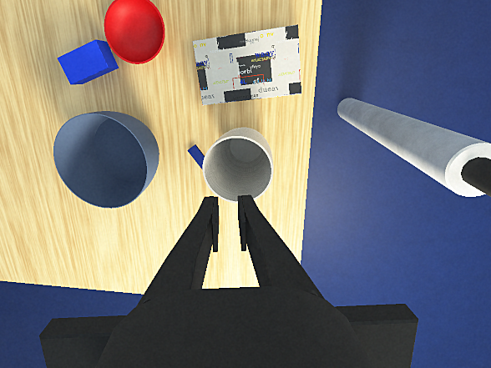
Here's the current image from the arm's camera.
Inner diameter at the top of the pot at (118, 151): 15 cm
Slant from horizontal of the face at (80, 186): 87°
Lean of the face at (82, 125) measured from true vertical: 10°
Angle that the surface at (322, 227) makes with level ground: 0°
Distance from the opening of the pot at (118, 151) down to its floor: 8 cm
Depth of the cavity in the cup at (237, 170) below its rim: 13 cm
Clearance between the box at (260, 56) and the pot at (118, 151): 10 cm
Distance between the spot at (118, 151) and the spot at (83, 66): 15 cm
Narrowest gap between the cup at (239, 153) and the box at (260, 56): 4 cm
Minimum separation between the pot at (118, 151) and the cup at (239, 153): 10 cm
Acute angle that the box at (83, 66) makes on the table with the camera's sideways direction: 20°
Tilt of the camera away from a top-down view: 23°
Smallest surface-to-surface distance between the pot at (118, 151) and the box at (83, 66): 6 cm
